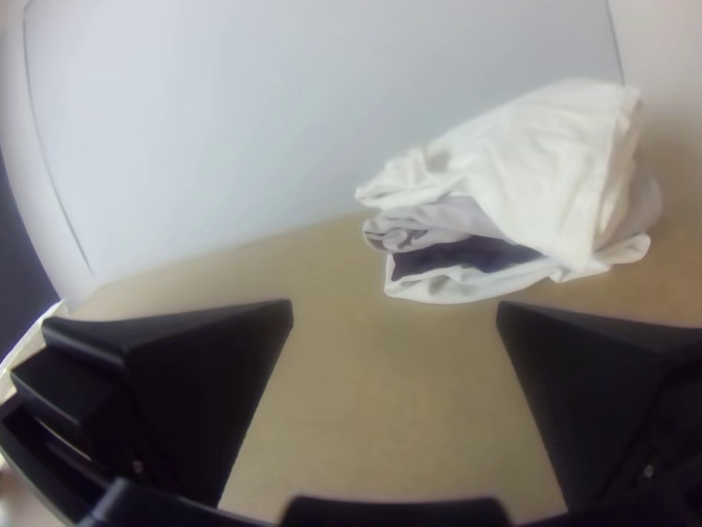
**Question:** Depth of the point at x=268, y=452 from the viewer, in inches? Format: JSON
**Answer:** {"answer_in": 8.6}

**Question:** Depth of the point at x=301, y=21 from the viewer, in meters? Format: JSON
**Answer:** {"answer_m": 0.559}

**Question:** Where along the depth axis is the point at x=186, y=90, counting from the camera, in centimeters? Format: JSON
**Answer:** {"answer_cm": 63.8}

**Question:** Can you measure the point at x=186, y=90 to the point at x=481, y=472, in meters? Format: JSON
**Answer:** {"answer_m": 0.842}

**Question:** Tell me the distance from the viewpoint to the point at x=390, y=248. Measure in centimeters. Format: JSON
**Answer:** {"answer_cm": 33.9}

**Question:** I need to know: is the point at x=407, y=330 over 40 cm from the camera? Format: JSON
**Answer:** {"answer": false}

